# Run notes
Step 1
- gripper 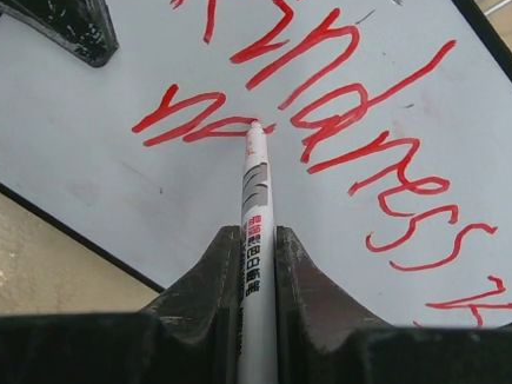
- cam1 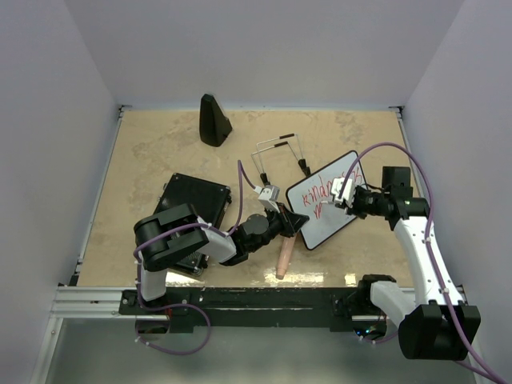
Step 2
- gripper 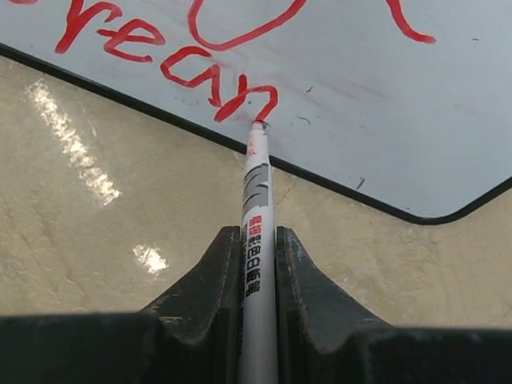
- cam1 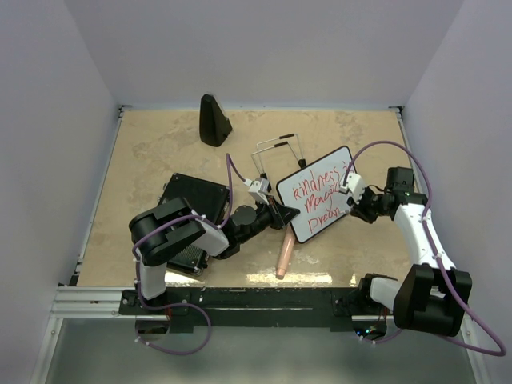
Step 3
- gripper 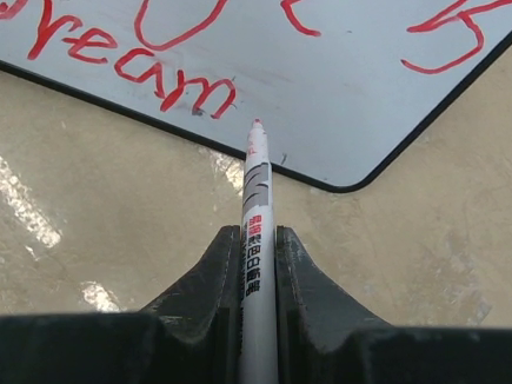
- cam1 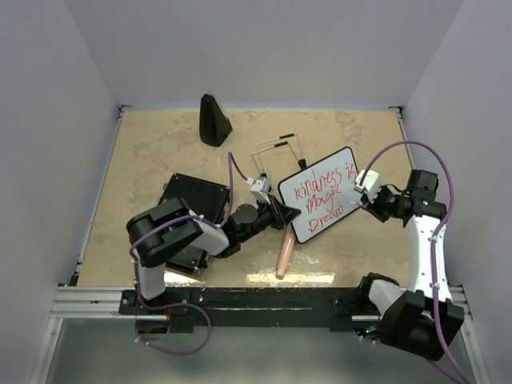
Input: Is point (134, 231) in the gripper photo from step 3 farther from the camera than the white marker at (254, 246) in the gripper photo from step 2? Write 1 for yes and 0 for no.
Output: 1
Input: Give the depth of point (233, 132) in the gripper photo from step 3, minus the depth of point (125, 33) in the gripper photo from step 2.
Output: 97 mm
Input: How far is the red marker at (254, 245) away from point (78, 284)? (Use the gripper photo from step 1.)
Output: 175 mm
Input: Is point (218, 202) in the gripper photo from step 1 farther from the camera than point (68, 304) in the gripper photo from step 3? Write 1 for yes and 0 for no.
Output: 0
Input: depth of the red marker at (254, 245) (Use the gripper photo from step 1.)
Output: 130 mm
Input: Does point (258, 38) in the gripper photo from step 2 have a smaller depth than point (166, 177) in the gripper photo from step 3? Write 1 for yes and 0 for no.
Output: 1
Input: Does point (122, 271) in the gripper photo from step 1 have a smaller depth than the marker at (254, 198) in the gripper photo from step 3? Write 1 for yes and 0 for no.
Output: 0
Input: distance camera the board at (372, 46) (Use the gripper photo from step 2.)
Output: 159 mm
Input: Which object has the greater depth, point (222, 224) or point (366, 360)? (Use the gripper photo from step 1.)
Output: point (222, 224)
